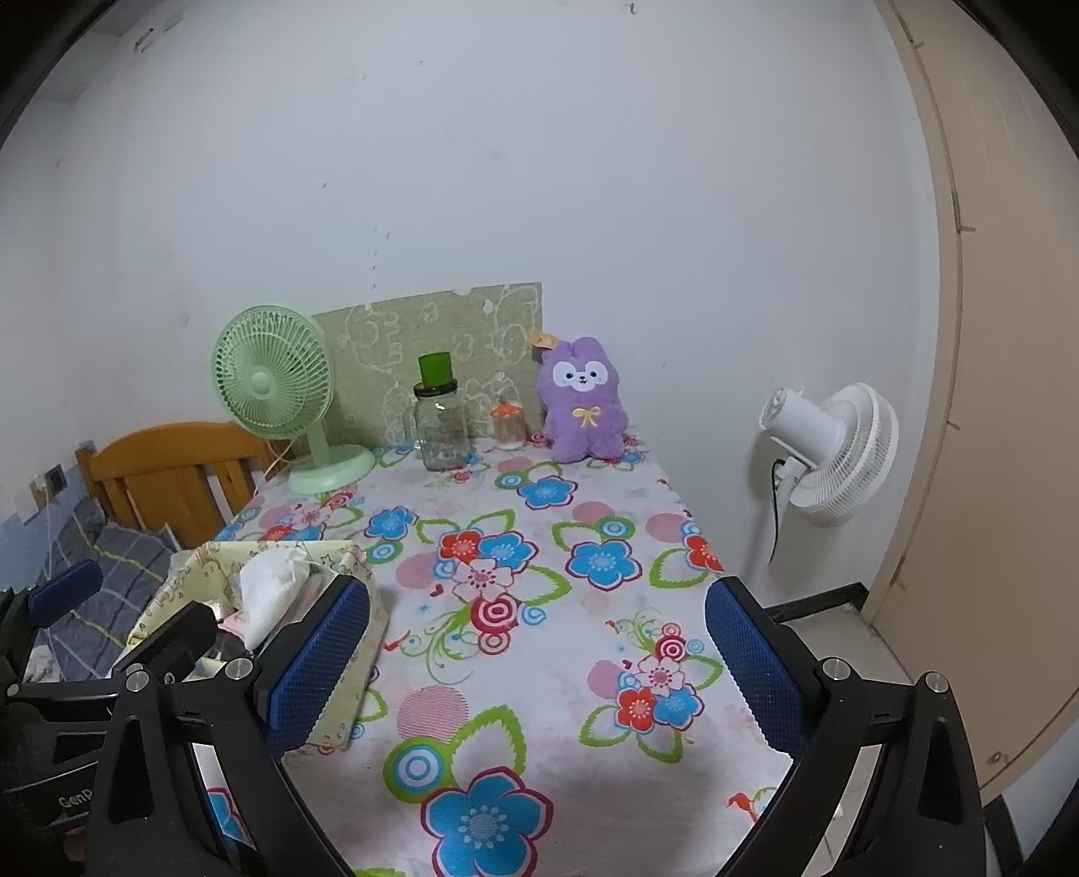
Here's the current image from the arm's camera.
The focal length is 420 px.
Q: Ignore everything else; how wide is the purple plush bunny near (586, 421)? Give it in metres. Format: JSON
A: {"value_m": 0.121}
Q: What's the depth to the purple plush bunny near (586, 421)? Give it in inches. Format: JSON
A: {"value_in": 25.4}
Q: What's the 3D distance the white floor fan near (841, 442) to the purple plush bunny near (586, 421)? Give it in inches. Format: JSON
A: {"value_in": 18.7}
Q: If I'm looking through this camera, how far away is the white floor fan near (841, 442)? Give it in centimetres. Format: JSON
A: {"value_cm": 60.2}
